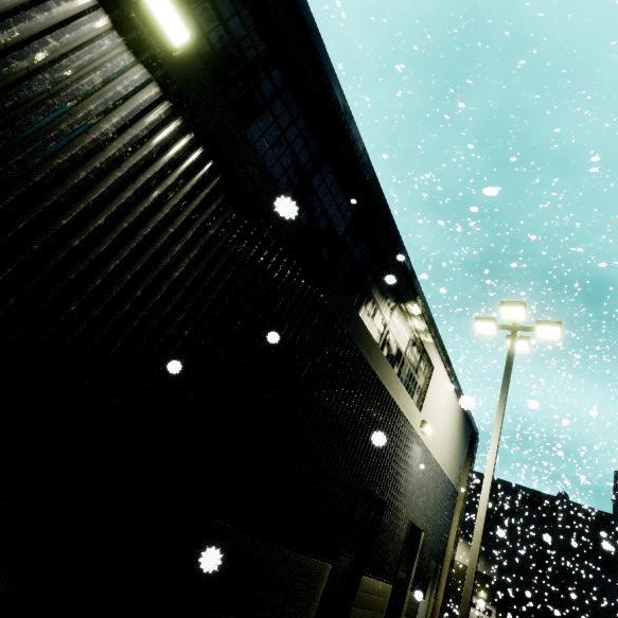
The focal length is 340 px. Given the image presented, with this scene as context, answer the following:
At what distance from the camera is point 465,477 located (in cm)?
1296

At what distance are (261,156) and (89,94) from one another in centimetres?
211

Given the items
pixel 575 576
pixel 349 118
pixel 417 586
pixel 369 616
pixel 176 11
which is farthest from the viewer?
pixel 575 576

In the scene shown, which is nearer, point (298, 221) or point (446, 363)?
point (298, 221)

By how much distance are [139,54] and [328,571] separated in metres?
8.02

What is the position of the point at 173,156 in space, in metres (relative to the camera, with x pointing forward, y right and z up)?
(3.61, -1.40, 1.59)

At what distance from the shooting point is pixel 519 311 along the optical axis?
10014mm

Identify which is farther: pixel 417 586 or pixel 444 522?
pixel 444 522

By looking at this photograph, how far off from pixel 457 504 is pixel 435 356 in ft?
22.1

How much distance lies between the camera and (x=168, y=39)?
341 cm

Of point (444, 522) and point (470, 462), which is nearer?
point (444, 522)

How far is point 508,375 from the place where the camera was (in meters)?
9.89

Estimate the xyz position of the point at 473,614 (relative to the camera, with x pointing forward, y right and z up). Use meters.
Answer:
(36.90, 18.51, -34.22)

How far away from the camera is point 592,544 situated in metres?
32.4

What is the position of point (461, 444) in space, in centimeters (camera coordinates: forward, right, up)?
(1276, 591, -523)

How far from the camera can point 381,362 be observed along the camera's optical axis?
7375mm

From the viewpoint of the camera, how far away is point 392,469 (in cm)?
808

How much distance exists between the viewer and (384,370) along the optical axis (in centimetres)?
751

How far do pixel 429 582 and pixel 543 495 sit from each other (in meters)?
39.7

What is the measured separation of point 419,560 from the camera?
964 cm

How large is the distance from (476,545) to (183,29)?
35.3ft

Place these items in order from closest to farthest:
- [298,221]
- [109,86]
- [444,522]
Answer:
[109,86] → [298,221] → [444,522]

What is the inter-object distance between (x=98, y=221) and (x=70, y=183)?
34 centimetres
